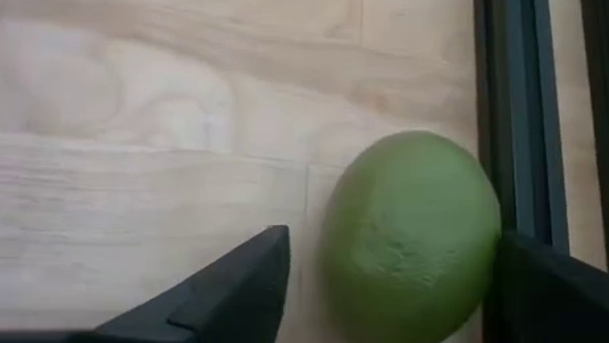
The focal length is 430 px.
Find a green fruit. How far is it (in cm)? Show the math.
Pixel: (412, 227)
Edge pixels: (370, 148), (446, 337)
Size in pixels = sqrt((446 - 370)**2 + (337 - 148)**2) = 204 px
Actual size ~ 5.1 cm
Distance from the camera = focal length * actual size / size in pixels = 430 * 5.1 / 204 = 10.8 cm
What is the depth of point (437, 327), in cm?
10.2
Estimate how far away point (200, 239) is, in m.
0.12
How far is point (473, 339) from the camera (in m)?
0.14
